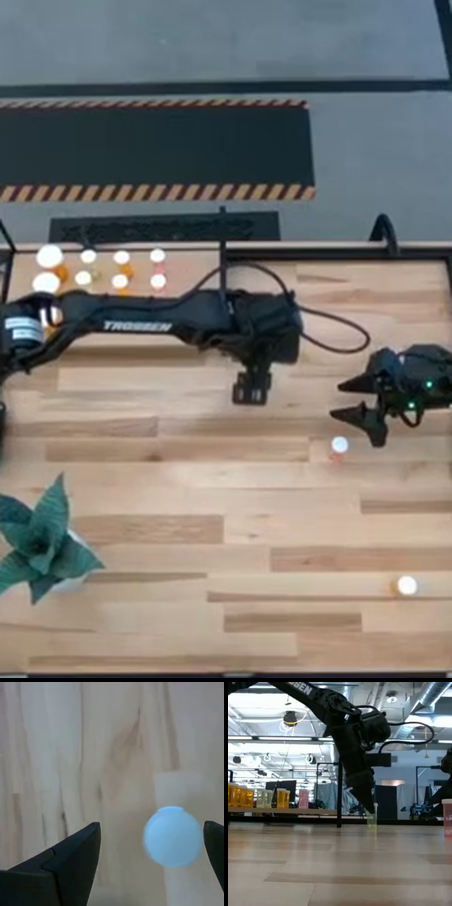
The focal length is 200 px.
The left/right displacement of the white cap @ (173, 836) relative to the tool tip is 0.8 cm right.
The z-distance from the camera to the white cap @ (173, 836) is 8.9 cm.
